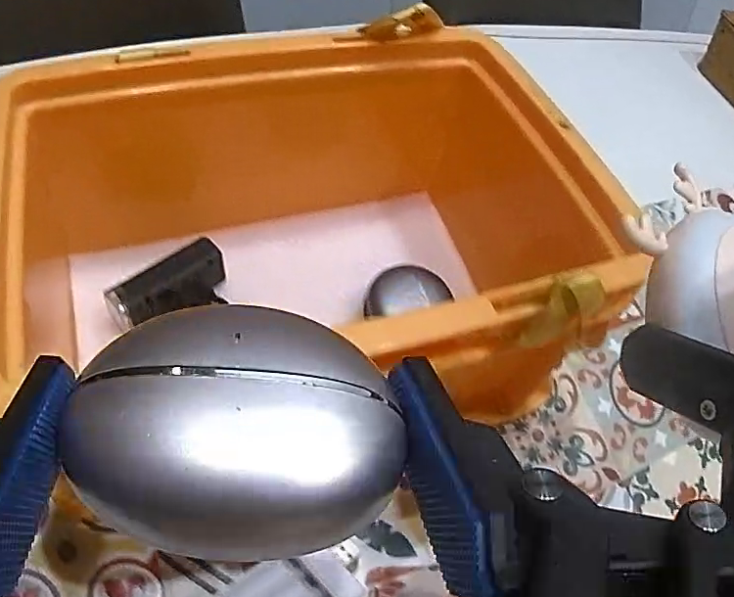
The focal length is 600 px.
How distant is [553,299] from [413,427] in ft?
0.45

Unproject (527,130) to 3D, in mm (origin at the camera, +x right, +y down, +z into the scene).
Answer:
(92, -89, 319)

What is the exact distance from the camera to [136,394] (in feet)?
0.30

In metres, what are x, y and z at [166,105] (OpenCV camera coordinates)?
(-0.103, -0.101, 0.291)

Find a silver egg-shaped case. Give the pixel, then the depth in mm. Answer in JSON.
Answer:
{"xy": [234, 431], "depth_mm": 90}

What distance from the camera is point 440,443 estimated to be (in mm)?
92

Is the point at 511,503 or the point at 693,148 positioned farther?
the point at 693,148

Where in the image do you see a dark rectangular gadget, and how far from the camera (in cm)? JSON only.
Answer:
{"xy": [165, 284], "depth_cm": 32.5}

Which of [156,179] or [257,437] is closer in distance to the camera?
[257,437]

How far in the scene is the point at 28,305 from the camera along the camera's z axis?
212 mm

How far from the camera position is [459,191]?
1.307 ft

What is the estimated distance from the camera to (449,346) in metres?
0.23

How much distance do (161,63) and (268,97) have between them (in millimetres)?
63

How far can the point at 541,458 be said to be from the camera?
35.5 centimetres

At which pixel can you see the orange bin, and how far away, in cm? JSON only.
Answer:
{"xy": [298, 98], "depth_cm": 32.2}

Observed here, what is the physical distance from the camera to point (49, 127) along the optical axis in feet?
0.89

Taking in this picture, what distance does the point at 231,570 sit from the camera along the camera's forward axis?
0.28 metres

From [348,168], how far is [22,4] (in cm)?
39.3

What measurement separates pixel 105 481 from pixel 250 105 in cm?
26.5

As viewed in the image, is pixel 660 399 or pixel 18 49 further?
pixel 18 49
